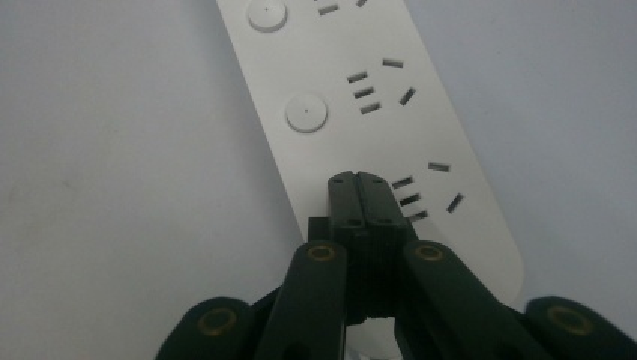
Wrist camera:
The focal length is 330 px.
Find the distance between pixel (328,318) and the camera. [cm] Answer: I'd say 5.3 cm.
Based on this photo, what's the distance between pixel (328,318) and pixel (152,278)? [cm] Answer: Roughly 11.1 cm in a straight line.
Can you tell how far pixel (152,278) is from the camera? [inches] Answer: The camera is 5.4 in from pixel (152,278).
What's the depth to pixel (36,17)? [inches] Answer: That's 6.1 in.
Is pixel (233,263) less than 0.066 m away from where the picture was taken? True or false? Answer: False
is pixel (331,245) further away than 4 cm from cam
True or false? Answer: True
